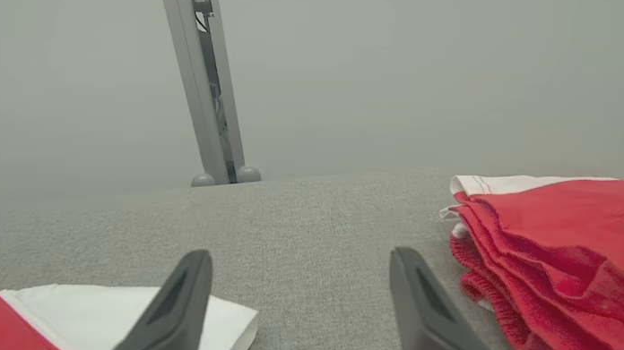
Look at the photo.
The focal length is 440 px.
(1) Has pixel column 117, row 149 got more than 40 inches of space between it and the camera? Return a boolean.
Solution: false
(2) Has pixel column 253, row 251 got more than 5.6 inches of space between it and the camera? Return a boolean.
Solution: true
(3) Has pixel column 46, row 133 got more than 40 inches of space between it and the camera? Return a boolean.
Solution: false
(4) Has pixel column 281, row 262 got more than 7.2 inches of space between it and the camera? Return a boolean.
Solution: true
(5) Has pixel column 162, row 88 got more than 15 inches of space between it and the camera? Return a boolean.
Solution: true
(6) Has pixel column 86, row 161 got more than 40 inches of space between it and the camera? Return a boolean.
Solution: false
